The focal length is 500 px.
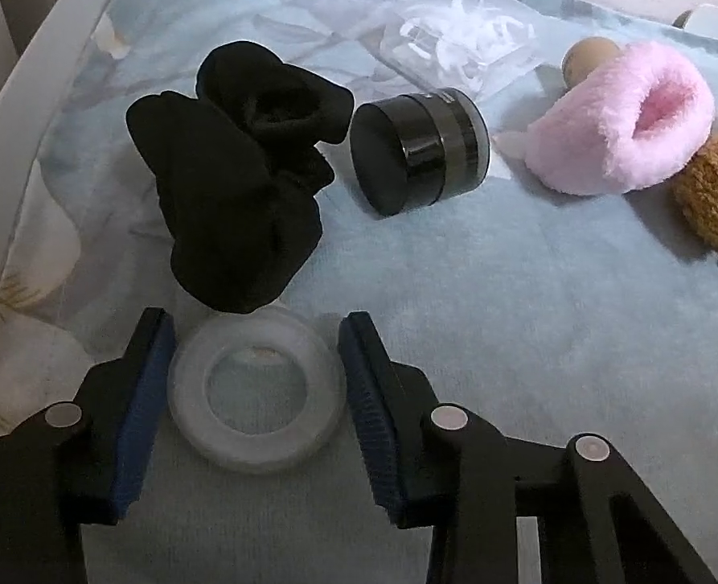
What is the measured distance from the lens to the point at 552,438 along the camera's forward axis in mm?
138

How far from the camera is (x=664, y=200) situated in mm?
199

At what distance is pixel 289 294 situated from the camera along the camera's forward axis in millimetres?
146

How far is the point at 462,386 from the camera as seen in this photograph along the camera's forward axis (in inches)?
5.57

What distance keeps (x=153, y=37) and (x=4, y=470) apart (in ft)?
0.623

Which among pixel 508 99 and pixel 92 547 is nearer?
pixel 92 547

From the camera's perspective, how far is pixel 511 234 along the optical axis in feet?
0.567

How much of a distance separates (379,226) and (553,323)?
6.8 cm

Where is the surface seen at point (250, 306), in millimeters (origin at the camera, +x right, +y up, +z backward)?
(-28, -4, -125)

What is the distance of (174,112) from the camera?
12.1cm

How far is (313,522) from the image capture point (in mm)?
115

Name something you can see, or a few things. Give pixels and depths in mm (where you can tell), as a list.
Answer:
- black jar (419, 150): 137 mm
- translucent white ring (258, 451)
- pink fluffy slipper (628, 125): 151 mm

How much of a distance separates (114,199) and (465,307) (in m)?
0.119

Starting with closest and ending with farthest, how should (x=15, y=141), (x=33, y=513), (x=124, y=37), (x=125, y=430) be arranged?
(x=33, y=513) → (x=125, y=430) → (x=15, y=141) → (x=124, y=37)

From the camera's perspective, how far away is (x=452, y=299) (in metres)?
0.155

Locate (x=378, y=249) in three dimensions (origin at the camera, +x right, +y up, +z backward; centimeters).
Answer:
(0.6, 1.3, -15.9)

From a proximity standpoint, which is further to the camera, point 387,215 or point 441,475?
point 387,215

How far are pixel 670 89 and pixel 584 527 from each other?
0.165 meters
